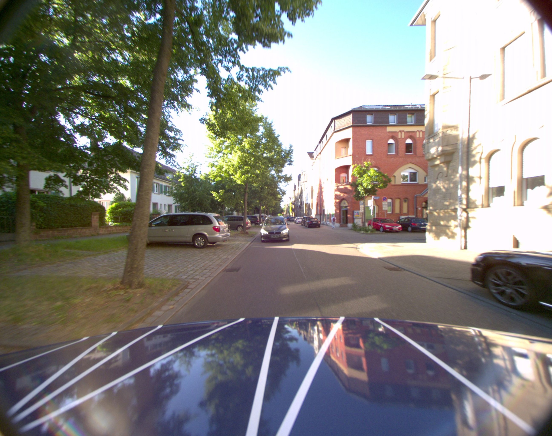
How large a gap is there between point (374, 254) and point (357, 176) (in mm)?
13572

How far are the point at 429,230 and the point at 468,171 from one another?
3.20 metres

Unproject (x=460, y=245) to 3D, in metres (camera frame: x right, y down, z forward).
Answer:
(7.55, 1.06, 7.96)

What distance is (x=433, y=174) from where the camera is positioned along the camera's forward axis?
9734mm

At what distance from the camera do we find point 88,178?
8487 millimetres

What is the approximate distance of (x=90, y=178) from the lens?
342 inches

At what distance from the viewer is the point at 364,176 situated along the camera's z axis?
65.8ft

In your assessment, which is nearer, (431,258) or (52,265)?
(52,265)

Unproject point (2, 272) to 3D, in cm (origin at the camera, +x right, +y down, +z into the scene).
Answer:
(-747, 143, 527)

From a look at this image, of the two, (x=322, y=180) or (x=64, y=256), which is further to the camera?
(x=322, y=180)

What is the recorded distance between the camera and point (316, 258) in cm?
800

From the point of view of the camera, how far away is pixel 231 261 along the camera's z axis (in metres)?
7.44

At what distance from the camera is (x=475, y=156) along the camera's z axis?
758cm

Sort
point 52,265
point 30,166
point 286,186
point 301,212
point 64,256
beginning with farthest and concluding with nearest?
point 301,212 → point 286,186 → point 64,256 → point 52,265 → point 30,166

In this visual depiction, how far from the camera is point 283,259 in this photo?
26.0 ft

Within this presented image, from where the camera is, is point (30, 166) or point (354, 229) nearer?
point (30, 166)

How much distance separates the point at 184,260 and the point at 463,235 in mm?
11373

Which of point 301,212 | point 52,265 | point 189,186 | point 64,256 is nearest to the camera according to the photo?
point 52,265

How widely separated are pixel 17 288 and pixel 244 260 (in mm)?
5570

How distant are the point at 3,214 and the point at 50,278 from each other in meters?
8.34

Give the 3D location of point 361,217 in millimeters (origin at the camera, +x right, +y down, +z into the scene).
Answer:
(10615, -401, 24509)

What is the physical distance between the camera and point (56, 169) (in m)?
5.21

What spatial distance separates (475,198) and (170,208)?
32.5 m
